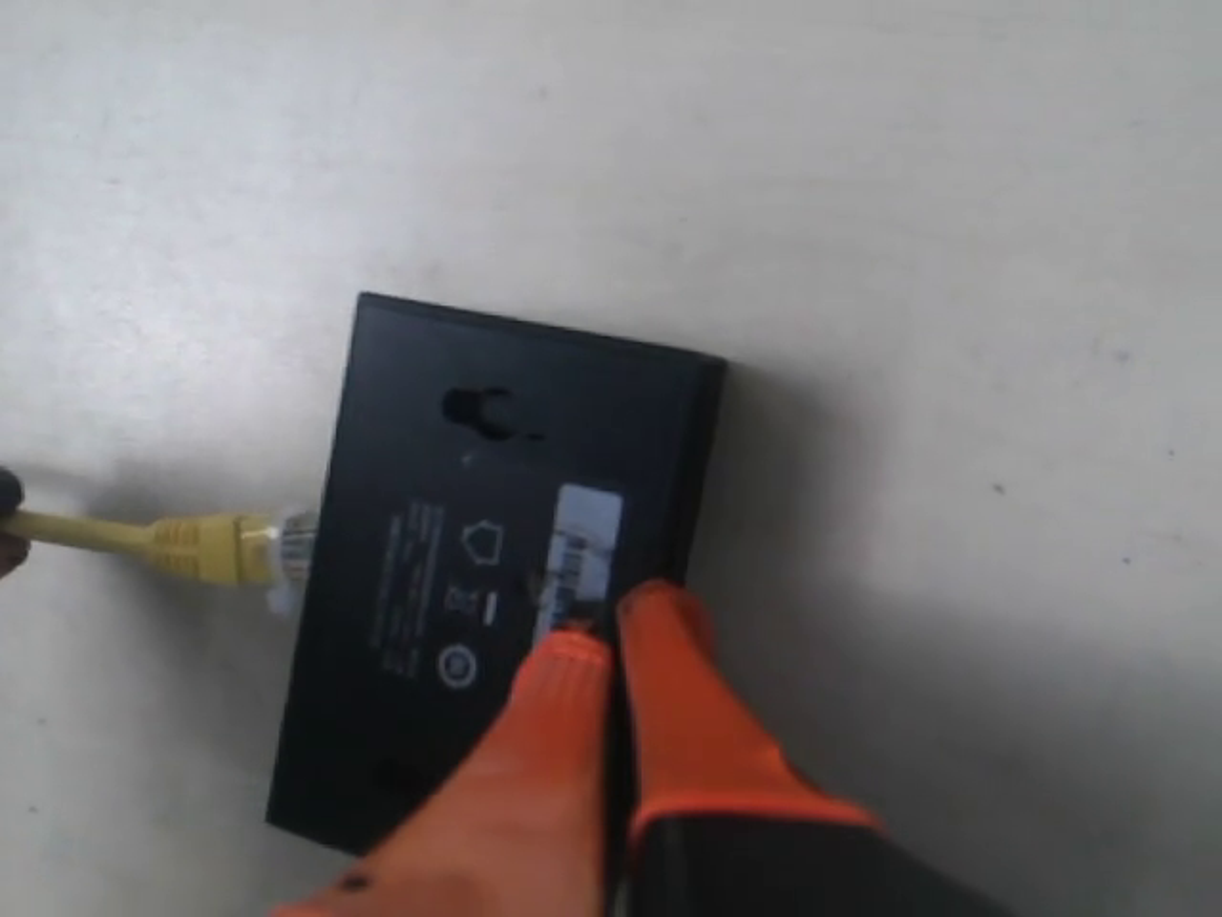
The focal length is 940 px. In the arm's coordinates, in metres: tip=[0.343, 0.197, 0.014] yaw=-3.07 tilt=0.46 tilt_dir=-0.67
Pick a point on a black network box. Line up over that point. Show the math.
Black network box: pixel (516, 478)
Where the gripper would land: (676, 632)
Offset right in the image: about -0.016 m
Offset up in the image: about 0.025 m
Image right, in the arm's axes = (cos(yaw), sin(yaw)) = (cos(-3.07), sin(-3.07)) = (-0.997, -0.072)
Image up, in the arm's axes = (-sin(yaw), cos(yaw)) = (0.072, -0.997)
Move = offset right * image right + offset up * image up = -0.016 * (-0.997, -0.072) + 0.025 * (0.072, -0.997) = (0.018, -0.024) m
Goal = tip + move = (0.343, 0.197) + (0.018, -0.024) = (0.361, 0.173) m
Distance to move = sqrt(0.018^2 + (-0.024)^2) = 0.030 m
Already lined up (within 0.02 m)? 0.030 >= 0.02, so no
